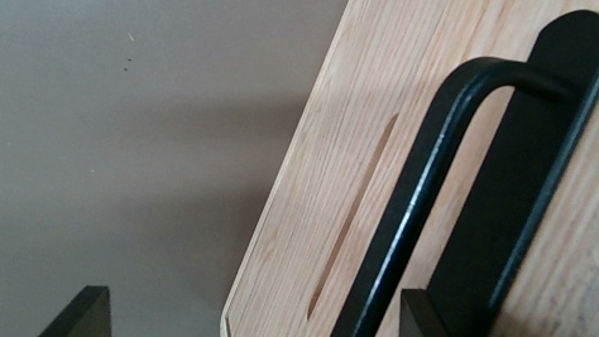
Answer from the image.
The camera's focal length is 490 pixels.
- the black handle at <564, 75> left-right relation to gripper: right
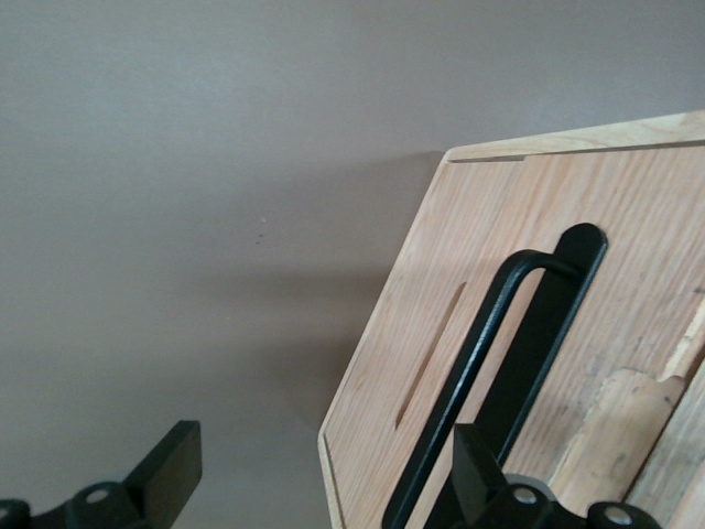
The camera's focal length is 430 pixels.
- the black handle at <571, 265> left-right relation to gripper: right
